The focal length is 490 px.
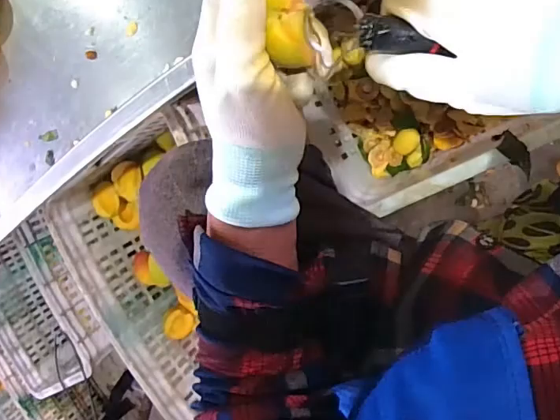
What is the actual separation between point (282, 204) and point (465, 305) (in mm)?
142

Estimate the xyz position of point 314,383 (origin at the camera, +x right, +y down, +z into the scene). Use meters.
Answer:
(0.020, 0.129, 0.351)

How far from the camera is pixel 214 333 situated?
0.322 metres

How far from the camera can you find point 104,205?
0.825 m

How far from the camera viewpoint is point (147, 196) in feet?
1.236

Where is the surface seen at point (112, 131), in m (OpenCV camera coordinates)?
(-0.158, -0.066, 0.425)

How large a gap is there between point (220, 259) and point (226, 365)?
0.078 meters

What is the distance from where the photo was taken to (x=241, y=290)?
0.290 metres

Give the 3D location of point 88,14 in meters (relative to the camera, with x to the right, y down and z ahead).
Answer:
(-0.225, -0.198, 0.472)

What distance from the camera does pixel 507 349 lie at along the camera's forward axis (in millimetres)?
210

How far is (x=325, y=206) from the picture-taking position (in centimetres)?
42.2

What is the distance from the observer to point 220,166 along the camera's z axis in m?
0.278

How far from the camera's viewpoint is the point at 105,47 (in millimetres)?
470

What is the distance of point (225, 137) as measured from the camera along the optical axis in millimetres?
259
